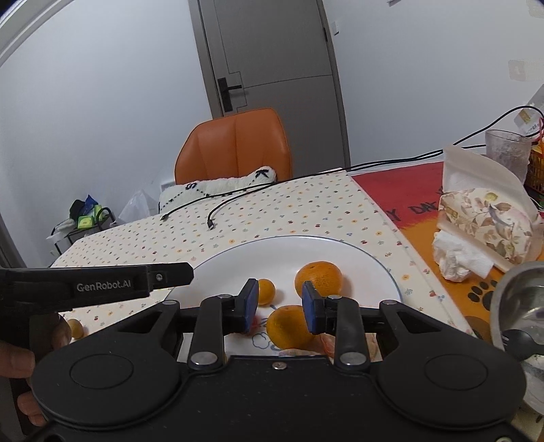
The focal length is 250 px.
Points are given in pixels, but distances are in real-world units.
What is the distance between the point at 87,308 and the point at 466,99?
3.397 ft

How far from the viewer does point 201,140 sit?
3.020 ft

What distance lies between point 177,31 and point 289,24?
29.56 inches

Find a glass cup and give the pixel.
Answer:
(507, 150)

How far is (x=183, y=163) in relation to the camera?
2.986 ft

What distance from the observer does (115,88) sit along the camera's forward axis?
1.32m

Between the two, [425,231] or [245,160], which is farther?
[245,160]

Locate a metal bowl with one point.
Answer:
(520, 299)

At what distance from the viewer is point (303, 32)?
1.33 metres

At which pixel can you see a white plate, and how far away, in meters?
(372, 262), 0.213 meters

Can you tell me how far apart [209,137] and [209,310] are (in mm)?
944

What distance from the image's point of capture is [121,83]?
1313 millimetres

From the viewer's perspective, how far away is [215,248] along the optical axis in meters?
0.35

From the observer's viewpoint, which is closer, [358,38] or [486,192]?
[486,192]

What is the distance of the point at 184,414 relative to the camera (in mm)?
37

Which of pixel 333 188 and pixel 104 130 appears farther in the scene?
pixel 104 130

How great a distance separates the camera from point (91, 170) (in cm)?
153.7

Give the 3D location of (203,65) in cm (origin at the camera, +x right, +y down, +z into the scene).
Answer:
(-49.8, -103.3, 136.2)

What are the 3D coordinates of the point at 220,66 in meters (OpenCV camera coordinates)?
(-0.387, -1.021, 1.384)

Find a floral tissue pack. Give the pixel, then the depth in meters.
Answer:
(486, 218), 0.208 meters

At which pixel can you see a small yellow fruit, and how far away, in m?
(75, 328), 0.220 m

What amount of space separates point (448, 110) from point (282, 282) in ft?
2.73
